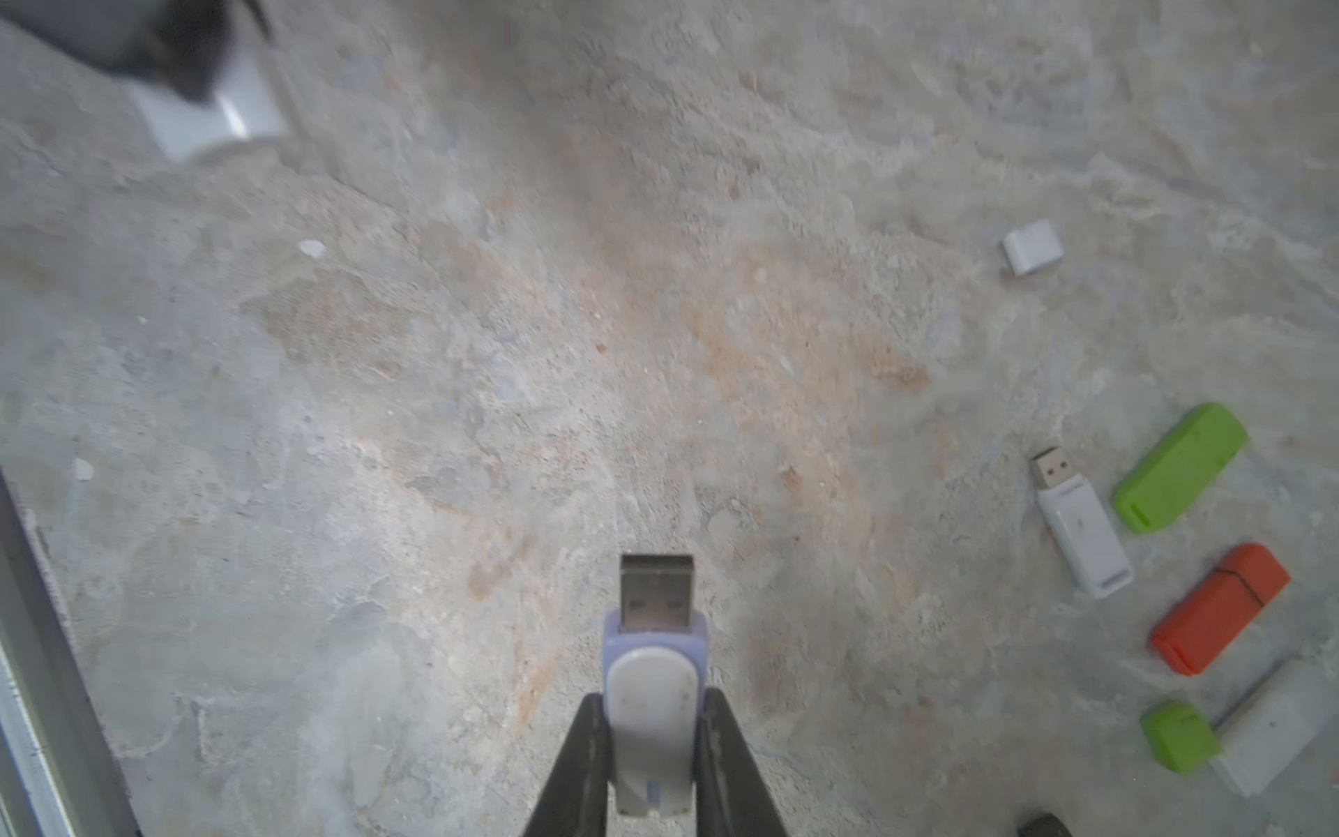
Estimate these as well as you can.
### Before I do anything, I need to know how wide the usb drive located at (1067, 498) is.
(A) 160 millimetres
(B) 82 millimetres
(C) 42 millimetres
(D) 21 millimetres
D

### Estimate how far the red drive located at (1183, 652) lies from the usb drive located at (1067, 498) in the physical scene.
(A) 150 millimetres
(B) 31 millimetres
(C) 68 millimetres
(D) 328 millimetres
C

